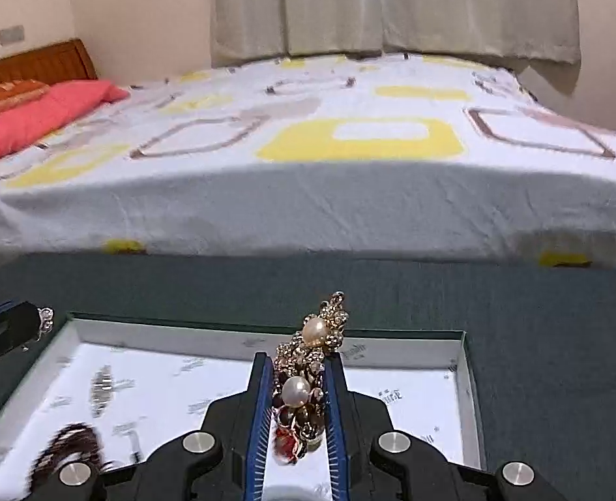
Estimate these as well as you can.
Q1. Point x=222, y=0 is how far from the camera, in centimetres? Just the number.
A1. 155.5

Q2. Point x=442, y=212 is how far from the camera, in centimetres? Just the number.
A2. 41.7

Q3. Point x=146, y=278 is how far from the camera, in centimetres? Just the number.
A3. 44.6

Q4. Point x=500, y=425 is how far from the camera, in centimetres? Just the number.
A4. 22.6

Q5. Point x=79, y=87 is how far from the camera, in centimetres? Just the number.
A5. 132.5

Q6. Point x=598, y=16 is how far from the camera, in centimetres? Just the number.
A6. 123.6

